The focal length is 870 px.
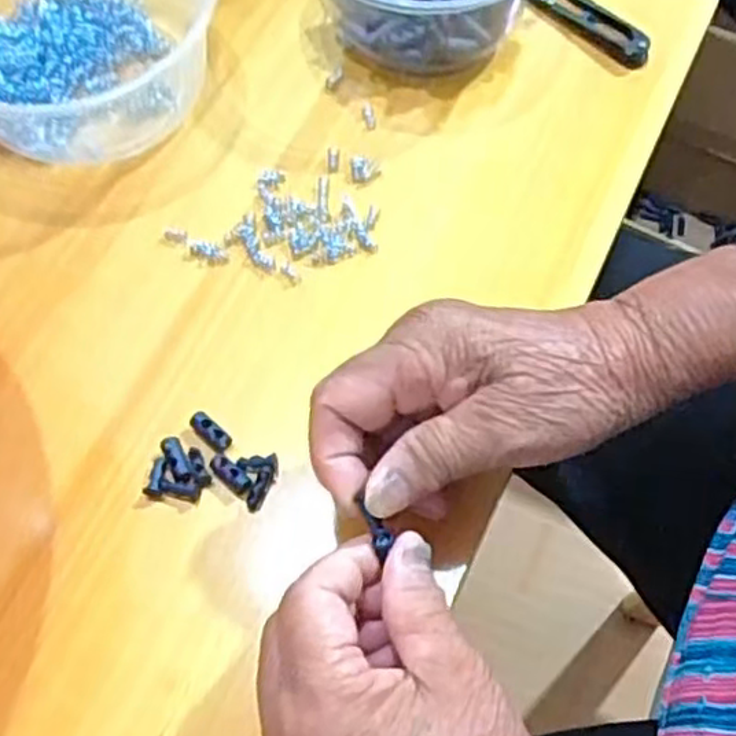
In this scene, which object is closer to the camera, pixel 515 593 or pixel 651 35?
pixel 651 35

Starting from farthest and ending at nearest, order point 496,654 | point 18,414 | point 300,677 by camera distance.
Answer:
point 496,654 > point 18,414 > point 300,677

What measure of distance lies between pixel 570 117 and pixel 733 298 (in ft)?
0.65

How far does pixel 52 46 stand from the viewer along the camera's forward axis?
0.47 m

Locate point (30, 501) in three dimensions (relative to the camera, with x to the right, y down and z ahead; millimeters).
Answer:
(-135, 56, 364)

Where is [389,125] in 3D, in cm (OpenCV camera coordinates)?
(1.2, -11.8, 45.6)

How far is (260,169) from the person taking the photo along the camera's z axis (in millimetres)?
439

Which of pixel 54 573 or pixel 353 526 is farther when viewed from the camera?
pixel 54 573

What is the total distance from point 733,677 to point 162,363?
0.876ft

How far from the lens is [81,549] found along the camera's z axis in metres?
0.35

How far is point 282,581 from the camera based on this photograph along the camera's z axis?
0.34m

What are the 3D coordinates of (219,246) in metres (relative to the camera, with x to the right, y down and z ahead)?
(-0.067, -0.054, 0.422)

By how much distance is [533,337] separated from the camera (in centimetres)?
30.0

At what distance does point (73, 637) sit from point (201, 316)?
14.9 centimetres

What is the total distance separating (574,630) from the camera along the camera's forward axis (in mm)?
800

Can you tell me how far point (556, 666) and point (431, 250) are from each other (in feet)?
1.71

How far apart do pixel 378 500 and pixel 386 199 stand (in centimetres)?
18.2

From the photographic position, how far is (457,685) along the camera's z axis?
264 millimetres

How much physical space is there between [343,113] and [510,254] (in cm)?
11.2

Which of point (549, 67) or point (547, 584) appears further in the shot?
point (547, 584)

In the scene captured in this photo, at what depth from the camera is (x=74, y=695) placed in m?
0.32

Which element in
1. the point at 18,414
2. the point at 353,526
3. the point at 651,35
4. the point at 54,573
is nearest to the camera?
the point at 353,526

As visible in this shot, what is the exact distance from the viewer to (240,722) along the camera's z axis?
316mm
